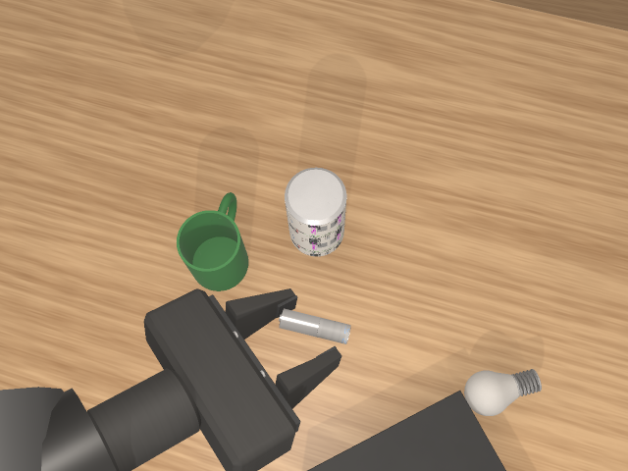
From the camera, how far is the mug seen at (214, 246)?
33.9in
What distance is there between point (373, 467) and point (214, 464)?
7.0in
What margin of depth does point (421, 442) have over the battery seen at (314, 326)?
9.7in
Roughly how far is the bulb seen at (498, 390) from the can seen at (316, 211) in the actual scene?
10.6in
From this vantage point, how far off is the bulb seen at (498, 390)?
30.0in
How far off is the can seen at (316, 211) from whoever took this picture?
29.5in
